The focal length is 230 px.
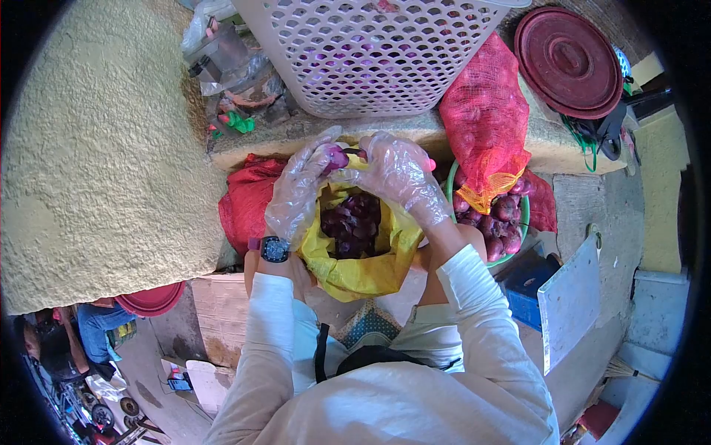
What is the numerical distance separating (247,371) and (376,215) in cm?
54.5

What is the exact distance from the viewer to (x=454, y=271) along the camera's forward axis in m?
0.31

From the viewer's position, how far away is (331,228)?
0.71 m

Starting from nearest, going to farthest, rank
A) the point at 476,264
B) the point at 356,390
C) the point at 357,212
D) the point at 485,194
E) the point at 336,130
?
the point at 356,390 → the point at 476,264 → the point at 336,130 → the point at 485,194 → the point at 357,212

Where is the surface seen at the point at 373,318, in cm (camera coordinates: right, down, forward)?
(6.3, 23.1, 52.1)

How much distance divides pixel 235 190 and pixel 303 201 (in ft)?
1.22

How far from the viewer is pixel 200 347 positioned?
0.87m

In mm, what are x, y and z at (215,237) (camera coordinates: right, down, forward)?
(-387, 43, 596)

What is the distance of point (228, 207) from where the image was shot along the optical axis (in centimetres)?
63.1

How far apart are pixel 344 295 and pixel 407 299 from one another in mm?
336

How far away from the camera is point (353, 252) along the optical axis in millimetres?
711

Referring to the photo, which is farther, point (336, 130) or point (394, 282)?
point (394, 282)

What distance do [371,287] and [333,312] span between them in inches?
16.59

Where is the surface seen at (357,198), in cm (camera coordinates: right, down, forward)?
(3.0, -7.4, 67.6)

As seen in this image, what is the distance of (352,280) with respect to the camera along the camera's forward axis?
0.52m

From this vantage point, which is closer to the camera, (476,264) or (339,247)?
(476,264)

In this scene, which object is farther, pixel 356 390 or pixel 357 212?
pixel 357 212

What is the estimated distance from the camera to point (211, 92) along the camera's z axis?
1.143 feet

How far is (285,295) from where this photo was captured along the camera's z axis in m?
0.34

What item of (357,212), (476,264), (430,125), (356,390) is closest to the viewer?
(356,390)

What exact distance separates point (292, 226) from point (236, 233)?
41.7cm

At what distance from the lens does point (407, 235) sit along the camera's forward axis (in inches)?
19.22

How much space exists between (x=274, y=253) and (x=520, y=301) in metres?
0.96
